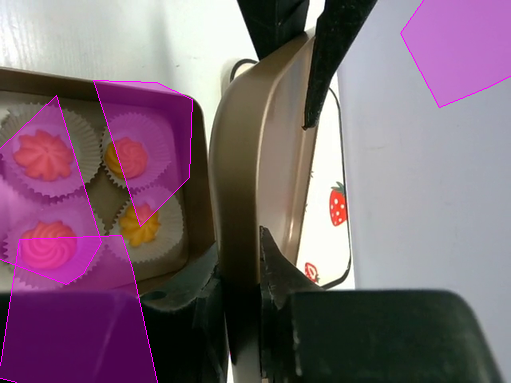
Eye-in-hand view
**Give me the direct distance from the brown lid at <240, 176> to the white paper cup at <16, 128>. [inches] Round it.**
approx. 10 inches

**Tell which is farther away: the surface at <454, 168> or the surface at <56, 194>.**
the surface at <454, 168>

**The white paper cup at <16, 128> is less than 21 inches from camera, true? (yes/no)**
yes

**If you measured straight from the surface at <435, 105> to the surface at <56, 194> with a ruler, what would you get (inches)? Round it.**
approx. 21 inches

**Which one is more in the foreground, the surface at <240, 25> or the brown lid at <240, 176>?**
the brown lid at <240, 176>

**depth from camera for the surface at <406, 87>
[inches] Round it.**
approx. 21 inches

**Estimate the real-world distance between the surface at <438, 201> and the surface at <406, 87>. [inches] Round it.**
approx. 8 inches

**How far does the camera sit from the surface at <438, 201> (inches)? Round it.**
approx. 20 inches

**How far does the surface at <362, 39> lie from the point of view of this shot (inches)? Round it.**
approx. 23 inches

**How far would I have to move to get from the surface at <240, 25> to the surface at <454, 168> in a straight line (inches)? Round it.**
approx. 15 inches

